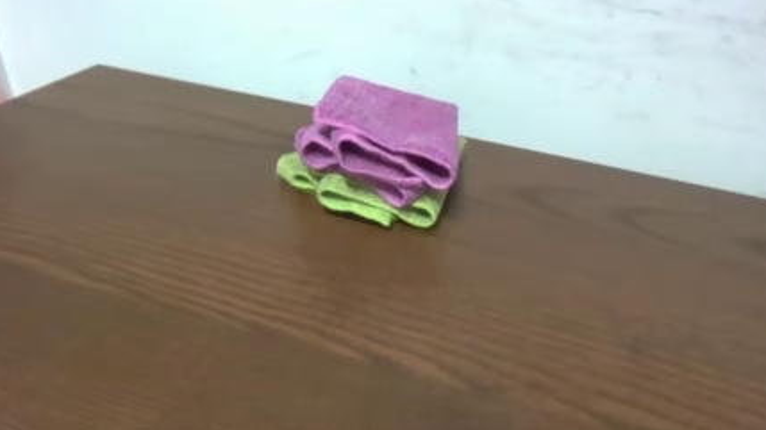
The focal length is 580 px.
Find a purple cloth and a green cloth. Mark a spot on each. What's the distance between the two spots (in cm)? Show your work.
Purple cloth: at (383, 136), depth ≈ 43.6 cm
Green cloth: at (347, 197), depth ≈ 45.1 cm
Gap in the image plane ≈ 5.2 cm
Depth gap = 45.1 - 43.6 = 1.5 cm
Distance = sqrt(gap in the image plane^2 + depth gap^2) = sqrt(5.2^2 + 1.5^2) = 5.4 cm
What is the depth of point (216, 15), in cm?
65.8
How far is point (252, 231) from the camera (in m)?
0.439
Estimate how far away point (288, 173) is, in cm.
48.9
